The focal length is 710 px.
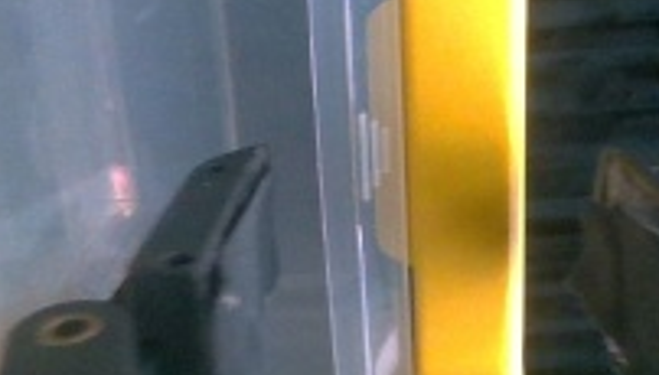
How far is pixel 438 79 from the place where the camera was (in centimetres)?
9.9

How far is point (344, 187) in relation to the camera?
107 mm

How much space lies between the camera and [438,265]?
0.356 ft

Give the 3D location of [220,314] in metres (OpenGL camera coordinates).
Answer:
(-0.012, -0.014, -0.078)

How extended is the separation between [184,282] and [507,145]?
0.170 feet

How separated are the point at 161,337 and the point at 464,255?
50 mm

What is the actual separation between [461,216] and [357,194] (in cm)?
1.6

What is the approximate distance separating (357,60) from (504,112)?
2.2 cm

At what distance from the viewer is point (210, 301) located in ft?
0.248

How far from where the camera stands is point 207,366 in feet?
0.252

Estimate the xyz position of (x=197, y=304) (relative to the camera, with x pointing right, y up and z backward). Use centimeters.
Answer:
(-1.4, -1.2, -7.5)

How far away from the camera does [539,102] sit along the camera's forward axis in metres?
1.936

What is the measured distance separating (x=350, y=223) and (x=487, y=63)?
0.105 ft

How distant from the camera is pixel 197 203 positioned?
91mm

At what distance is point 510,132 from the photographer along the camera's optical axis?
10.2cm

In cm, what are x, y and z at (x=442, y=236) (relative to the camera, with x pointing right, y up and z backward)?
(1.7, -0.7, -10.7)

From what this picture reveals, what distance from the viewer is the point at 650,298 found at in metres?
0.082
